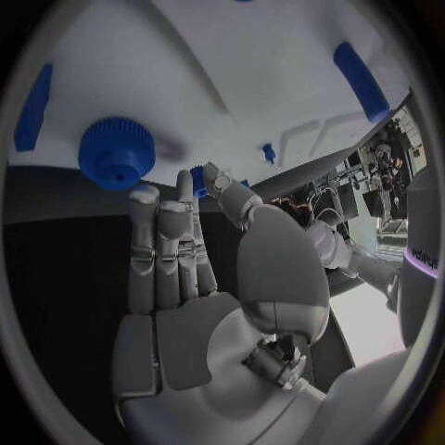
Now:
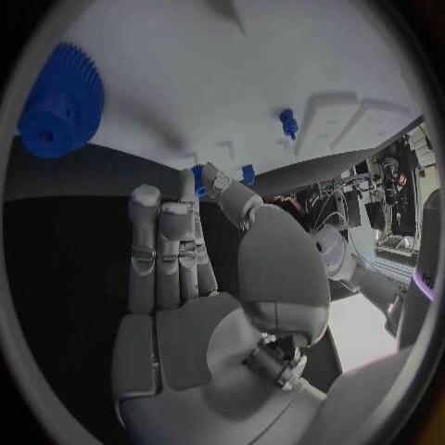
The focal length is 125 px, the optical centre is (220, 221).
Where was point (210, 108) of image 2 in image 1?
[216, 154]
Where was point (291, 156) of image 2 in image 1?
[278, 169]
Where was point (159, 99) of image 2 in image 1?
[186, 154]
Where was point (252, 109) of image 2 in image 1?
[243, 150]
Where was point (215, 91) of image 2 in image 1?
[219, 146]
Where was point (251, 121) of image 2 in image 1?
[243, 156]
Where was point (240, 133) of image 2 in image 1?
[236, 163]
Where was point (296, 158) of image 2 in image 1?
[282, 169]
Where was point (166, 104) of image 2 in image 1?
[190, 156]
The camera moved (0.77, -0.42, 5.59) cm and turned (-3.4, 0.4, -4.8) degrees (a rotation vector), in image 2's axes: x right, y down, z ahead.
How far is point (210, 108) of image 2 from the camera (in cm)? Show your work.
Match in image 1: (216, 154)
Lens distortion: too large to triangulate
Estimated depth ≈ 7.7 cm
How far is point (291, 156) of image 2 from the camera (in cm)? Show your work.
Match in image 1: (278, 169)
Lens distortion: too large to triangulate
Estimated depth ≈ 18.8 cm
